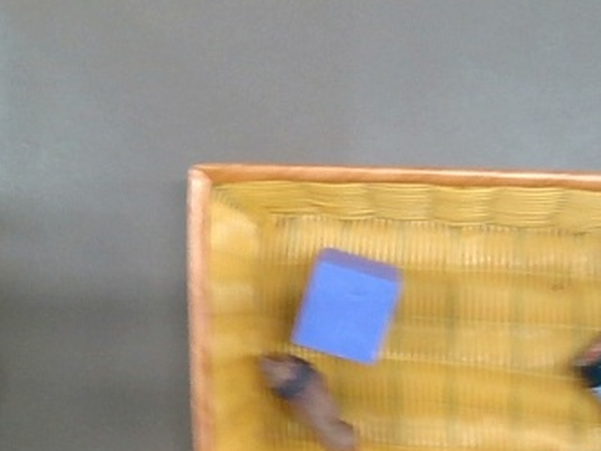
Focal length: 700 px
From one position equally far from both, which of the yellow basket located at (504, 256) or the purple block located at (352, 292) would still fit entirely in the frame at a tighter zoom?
the purple block
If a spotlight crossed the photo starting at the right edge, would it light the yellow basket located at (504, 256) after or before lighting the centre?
before
